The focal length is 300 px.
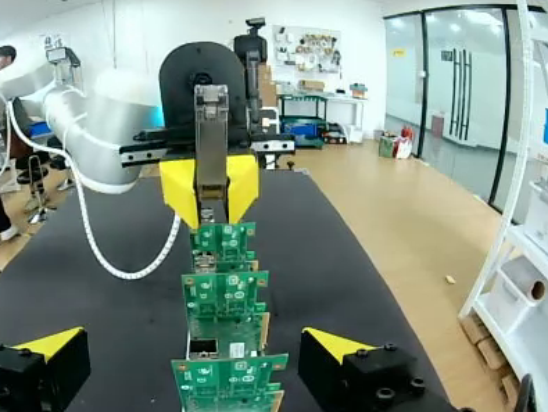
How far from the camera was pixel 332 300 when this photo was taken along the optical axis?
0.393 meters

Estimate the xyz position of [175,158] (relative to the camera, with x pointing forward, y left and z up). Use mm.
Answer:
(156, 54, 27)

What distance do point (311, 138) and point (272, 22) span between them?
185.5 cm

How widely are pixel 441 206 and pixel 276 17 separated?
11.103 feet

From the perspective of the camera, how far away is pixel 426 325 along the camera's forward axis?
1.286 m

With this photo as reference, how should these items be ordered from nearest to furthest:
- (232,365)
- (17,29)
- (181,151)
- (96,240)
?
(232,365), (181,151), (96,240), (17,29)

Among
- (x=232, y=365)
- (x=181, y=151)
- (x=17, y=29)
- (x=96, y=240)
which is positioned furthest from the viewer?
(x=17, y=29)

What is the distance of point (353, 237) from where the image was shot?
54.8 centimetres

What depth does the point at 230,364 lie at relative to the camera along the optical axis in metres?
0.141

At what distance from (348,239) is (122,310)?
0.408m

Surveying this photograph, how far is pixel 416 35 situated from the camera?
11.690ft

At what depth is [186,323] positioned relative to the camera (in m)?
0.336

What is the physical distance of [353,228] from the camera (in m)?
2.142

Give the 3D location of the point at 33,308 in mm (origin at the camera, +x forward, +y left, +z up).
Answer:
(309, 352, -153)

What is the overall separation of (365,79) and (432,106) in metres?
1.212

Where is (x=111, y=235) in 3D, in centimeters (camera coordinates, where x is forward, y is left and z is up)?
(51.5, 31.9, -5.5)

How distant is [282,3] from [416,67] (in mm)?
2214

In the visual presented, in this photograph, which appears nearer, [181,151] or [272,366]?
[272,366]

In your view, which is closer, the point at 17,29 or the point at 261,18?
the point at 261,18

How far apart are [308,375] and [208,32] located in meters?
4.505

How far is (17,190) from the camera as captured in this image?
8.932ft

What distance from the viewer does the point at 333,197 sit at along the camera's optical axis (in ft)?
8.559

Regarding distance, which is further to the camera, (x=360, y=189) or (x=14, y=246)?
(x=360, y=189)
